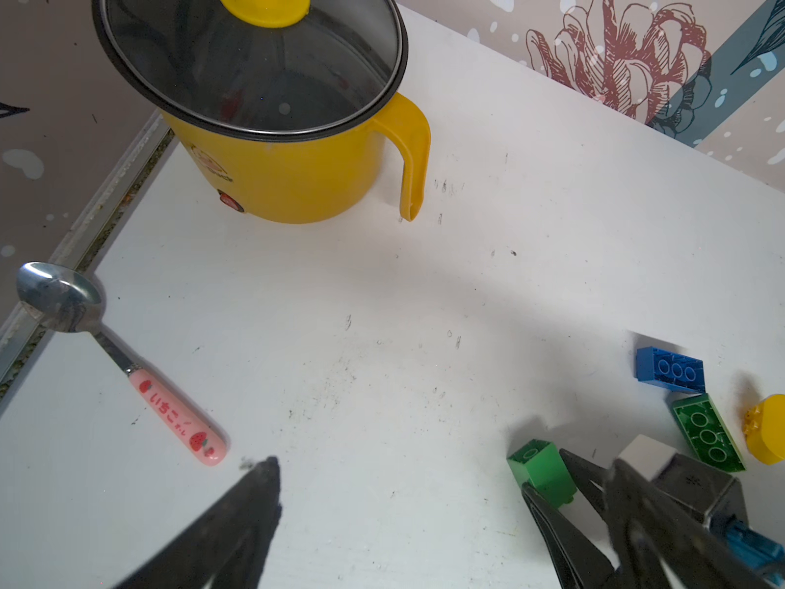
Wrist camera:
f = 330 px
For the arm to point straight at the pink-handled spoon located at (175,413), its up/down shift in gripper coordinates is 8 centimetres down.
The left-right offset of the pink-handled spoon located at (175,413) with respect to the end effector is 18 centimetres left.
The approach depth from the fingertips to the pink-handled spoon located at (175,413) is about 10 centimetres.
